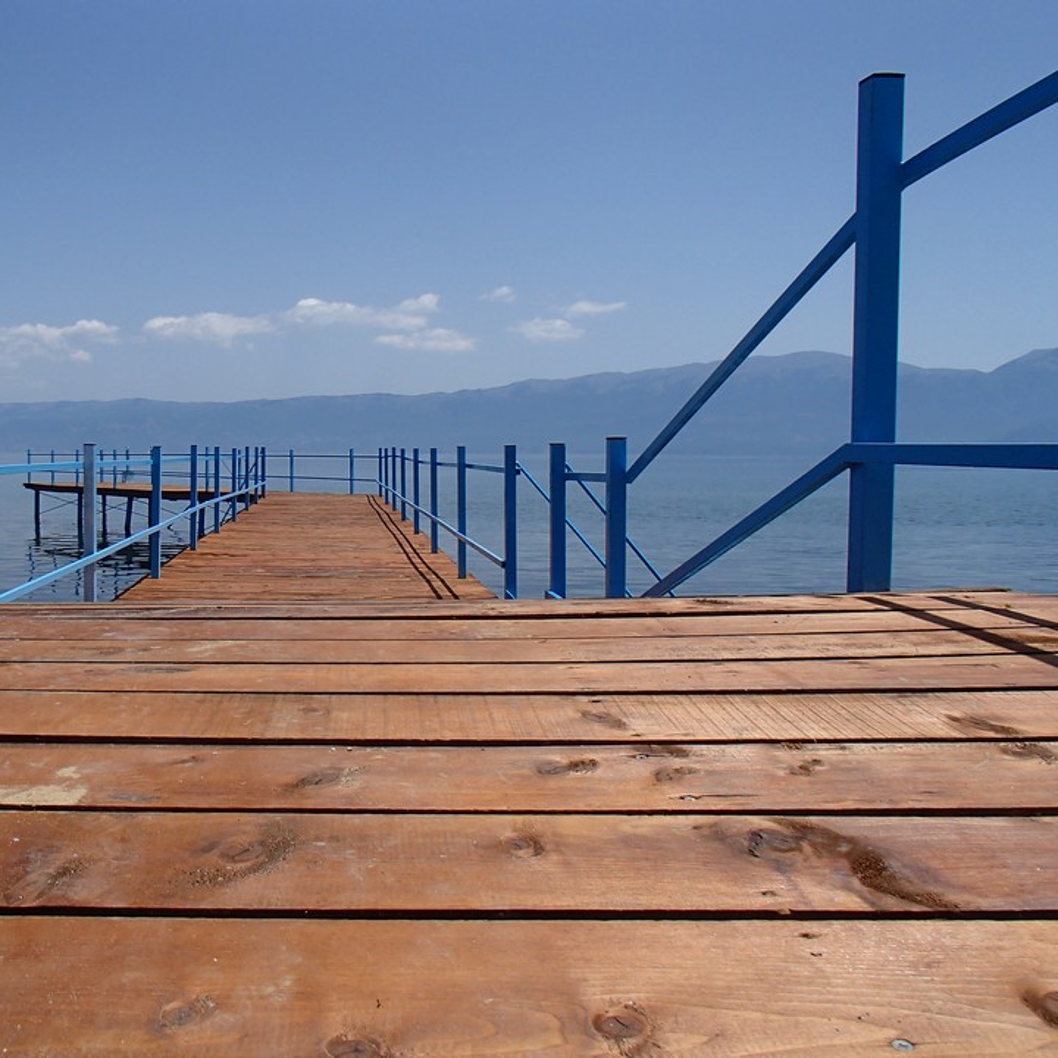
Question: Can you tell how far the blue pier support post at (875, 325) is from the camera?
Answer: 262.4 centimeters from the camera.

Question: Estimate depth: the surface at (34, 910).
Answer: Roughly 180.5 centimeters.

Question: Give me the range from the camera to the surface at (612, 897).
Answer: Somewhere near 181.4 centimeters.

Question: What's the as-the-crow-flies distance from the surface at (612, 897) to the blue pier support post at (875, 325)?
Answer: 137.4 centimeters or so.

